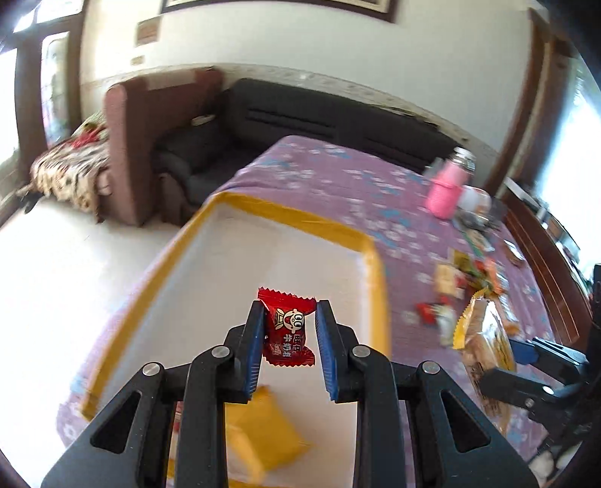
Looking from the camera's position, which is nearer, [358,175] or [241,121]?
[358,175]

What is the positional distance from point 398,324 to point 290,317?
0.215 m

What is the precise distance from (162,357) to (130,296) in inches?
3.46

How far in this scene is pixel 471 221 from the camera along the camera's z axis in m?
0.506

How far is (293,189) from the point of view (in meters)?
0.426

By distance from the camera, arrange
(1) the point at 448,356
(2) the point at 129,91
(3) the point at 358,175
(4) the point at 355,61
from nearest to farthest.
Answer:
(1) the point at 448,356
(3) the point at 358,175
(2) the point at 129,91
(4) the point at 355,61

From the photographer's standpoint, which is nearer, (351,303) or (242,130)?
(351,303)

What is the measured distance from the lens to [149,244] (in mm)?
1180

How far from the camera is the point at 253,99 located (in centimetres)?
132.7

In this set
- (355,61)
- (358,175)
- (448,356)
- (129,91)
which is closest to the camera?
(448,356)

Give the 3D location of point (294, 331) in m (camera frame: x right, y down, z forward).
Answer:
(-0.003, 0.042, 0.108)

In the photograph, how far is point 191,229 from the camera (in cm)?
24.4

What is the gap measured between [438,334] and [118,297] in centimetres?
128.5

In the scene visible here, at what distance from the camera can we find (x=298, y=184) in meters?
0.445

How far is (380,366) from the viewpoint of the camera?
69 millimetres

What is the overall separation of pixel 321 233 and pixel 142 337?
0.255 m

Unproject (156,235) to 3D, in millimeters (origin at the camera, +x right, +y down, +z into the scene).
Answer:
(-877, -54, 1241)

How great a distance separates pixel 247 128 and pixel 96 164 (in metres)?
1.047

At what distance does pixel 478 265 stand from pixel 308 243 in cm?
36.0

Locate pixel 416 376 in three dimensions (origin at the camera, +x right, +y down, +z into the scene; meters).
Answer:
(0.040, 0.044, 0.063)

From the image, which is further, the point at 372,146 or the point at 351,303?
the point at 372,146

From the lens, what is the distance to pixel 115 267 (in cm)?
100.4

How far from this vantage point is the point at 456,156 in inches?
17.13
